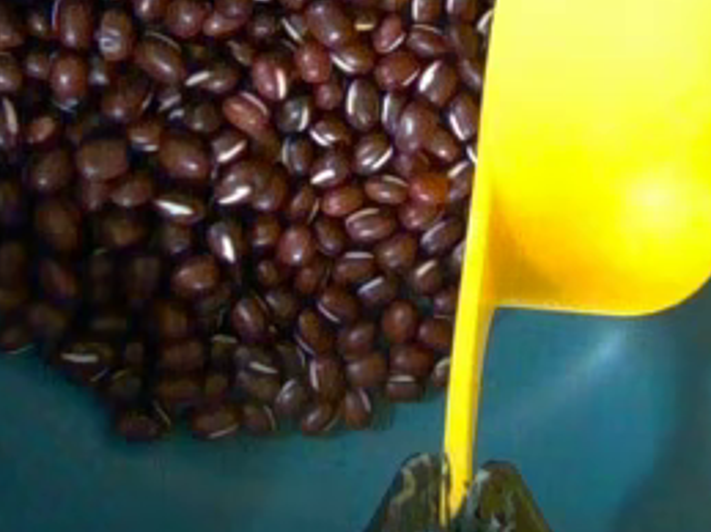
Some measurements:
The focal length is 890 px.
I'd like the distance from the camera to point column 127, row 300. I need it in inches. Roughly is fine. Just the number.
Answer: 6
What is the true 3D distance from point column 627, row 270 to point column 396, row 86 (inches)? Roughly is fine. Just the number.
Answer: 2
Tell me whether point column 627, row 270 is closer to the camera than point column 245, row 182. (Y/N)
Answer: Y.
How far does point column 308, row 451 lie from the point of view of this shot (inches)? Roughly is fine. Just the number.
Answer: 6
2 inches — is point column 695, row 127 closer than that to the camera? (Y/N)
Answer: N.
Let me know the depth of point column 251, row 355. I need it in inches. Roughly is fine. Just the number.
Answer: 6
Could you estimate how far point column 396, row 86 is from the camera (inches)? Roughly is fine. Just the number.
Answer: 6
